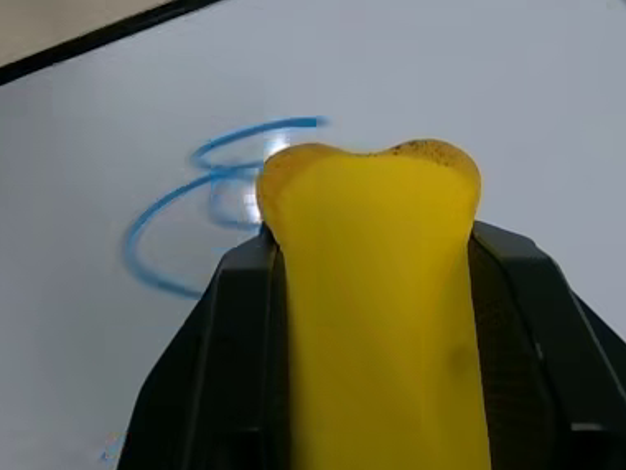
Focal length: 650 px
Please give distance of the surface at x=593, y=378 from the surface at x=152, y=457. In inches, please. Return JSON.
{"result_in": 1.7}
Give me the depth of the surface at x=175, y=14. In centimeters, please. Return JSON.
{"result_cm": 15.4}
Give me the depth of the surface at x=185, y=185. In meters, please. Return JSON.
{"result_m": 0.135}
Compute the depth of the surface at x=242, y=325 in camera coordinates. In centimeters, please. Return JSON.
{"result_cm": 7.4}
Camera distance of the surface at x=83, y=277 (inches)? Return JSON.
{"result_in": 5.0}
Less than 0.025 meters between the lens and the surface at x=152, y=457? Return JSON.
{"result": false}
